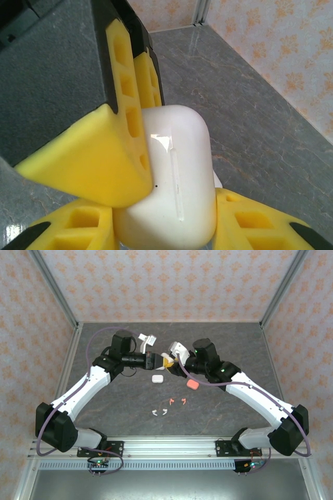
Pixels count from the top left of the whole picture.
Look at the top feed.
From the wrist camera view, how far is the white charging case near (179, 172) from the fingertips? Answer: The fingertips are 25 mm from the white charging case near (179, 172).
